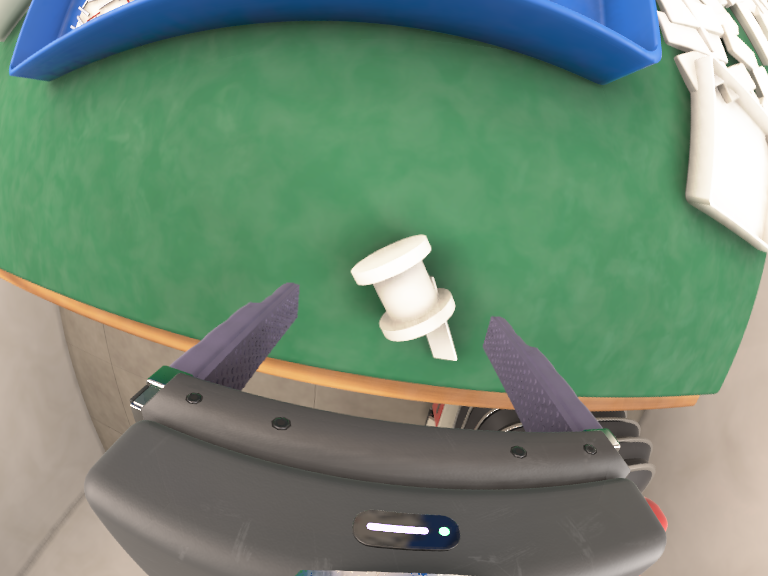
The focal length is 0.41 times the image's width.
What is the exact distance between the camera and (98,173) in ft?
0.867

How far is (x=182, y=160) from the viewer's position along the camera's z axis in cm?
26.2

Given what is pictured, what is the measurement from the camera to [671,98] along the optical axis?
0.699ft

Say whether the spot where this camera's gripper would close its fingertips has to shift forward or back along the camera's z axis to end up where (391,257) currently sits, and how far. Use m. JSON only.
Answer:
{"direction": "forward", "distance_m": 0.024}

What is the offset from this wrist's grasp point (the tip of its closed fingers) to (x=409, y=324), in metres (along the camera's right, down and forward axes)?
(0.013, 0.009, 0.034)

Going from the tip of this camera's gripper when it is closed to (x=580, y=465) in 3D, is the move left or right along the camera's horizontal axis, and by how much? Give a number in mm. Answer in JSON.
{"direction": "right", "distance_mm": 44}

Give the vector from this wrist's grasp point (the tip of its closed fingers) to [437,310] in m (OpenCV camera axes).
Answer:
(0.035, -0.002, 0.033)

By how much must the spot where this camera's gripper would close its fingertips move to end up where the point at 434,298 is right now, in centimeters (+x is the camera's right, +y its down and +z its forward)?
(3.4, -1.1, 4.4)

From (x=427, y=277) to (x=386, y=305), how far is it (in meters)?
0.039

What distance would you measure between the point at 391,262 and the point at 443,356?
0.125 meters

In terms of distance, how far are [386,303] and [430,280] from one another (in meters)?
0.041

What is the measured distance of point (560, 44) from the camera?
0.586 feet

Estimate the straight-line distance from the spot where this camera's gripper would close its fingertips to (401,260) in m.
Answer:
0.041

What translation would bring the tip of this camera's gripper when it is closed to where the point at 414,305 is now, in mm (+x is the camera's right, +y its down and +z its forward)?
(17, -6, 34)

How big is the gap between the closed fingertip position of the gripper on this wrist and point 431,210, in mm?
114

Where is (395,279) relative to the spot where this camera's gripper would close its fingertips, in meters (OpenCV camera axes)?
(0.002, -0.026, 0.028)

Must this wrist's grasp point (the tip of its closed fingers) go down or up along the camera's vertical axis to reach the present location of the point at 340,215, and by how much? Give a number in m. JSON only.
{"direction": "up", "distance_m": 0.084}

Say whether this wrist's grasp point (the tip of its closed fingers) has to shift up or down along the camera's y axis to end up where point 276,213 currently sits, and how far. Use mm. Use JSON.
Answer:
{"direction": "up", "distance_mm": 88}

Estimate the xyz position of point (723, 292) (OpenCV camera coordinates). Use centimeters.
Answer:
(50.4, 0.7, 27.5)

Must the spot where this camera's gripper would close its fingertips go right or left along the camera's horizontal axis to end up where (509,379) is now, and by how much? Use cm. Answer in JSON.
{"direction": "right", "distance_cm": 6.1}
